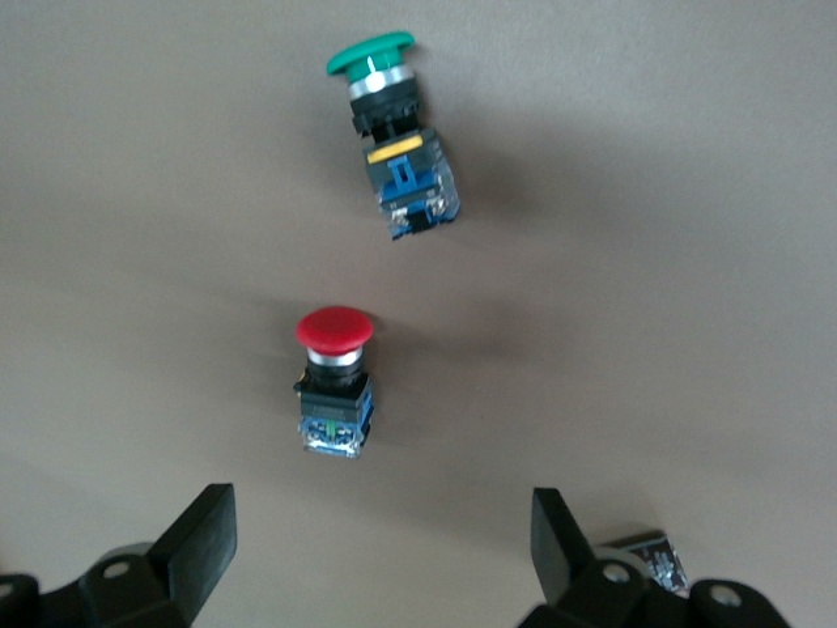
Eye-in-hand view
If y counts upward from the bottom of the image, does max(y of the red cap at pixel (330, 330), y of the green-capped button at pixel (379, 52)) equal the y of the red cap at pixel (330, 330)?
Options: no | yes
no
If the photo were a map with north at the top, would the green-capped button at pixel (379, 52) be south of the red cap at pixel (330, 330)?
Options: yes | no
no
